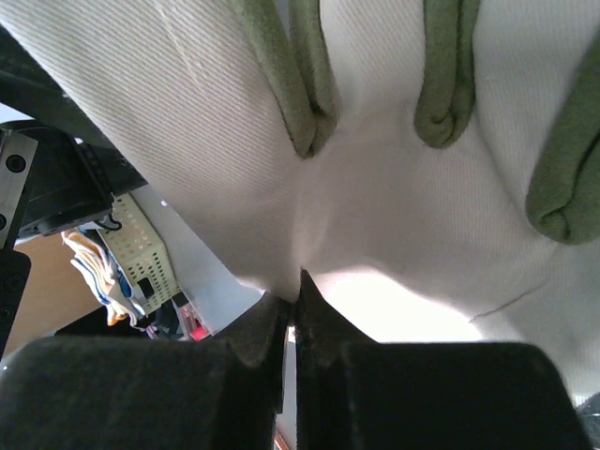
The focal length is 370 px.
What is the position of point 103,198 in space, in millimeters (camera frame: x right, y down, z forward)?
(-172, -27, 318)

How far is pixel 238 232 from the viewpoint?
0.291 ft

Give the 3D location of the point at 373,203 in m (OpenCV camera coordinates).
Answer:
(0.022, -0.008, 0.114)

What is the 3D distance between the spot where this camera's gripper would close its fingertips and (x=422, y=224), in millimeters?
60

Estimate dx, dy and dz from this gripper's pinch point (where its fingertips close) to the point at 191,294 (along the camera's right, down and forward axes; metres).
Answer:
(-0.203, 0.104, 0.542)

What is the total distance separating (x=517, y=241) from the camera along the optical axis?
92mm

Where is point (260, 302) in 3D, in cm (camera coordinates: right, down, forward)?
(-1.1, 2.1, 10.4)

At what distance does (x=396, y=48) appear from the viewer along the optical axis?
7.2 centimetres

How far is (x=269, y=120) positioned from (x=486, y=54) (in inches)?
1.70

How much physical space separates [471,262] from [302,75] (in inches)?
2.77

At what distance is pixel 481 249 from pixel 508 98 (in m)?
0.044

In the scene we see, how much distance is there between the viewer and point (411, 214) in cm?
10.9

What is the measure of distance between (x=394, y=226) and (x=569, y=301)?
0.049m

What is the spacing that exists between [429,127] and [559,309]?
0.059 meters

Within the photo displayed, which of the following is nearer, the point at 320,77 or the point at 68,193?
the point at 320,77

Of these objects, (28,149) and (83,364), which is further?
(28,149)

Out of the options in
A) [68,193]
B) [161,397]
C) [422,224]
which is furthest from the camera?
[68,193]

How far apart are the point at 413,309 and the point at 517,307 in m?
0.039

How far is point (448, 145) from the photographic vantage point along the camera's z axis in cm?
8.9

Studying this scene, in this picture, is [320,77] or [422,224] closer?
[320,77]

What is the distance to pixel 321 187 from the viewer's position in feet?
0.359

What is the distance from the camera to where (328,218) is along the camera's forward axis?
123mm

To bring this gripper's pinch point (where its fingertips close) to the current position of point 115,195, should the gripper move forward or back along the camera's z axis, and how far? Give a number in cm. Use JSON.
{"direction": "forward", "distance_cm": 18.1}

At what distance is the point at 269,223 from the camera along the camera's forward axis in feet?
0.294

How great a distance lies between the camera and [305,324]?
0.293ft

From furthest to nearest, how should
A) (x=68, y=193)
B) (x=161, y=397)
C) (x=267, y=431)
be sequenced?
(x=68, y=193), (x=267, y=431), (x=161, y=397)

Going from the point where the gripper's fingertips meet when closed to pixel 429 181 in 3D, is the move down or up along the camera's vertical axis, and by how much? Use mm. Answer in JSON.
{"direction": "up", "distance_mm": 32}
